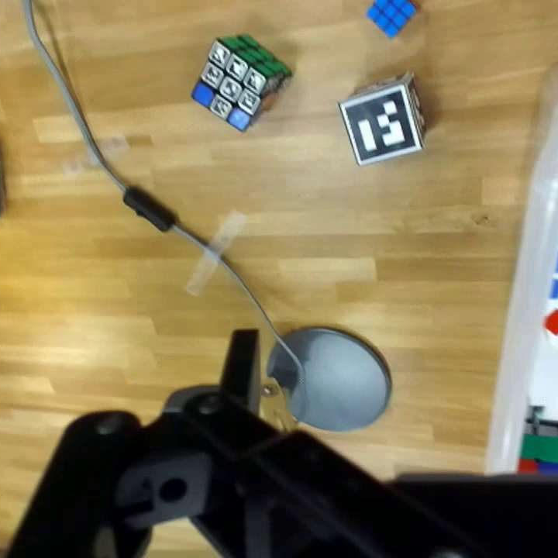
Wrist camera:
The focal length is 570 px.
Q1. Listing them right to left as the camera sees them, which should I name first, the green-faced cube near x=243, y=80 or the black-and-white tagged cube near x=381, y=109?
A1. the black-and-white tagged cube

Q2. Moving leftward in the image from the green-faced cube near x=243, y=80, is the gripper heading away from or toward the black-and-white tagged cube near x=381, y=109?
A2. away from

